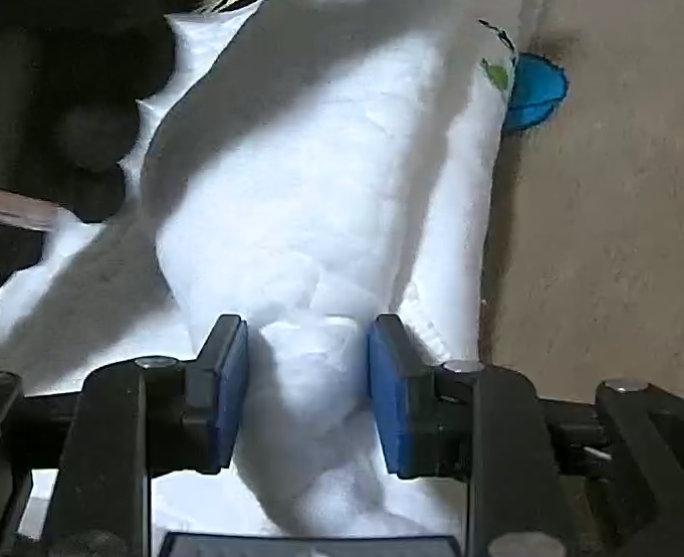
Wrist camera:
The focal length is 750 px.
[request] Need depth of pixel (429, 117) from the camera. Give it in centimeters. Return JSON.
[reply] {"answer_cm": 17.4}
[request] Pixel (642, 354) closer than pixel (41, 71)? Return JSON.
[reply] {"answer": true}
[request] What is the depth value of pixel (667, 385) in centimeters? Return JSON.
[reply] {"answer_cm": 14.2}
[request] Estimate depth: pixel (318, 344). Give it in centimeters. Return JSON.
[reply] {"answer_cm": 13.4}
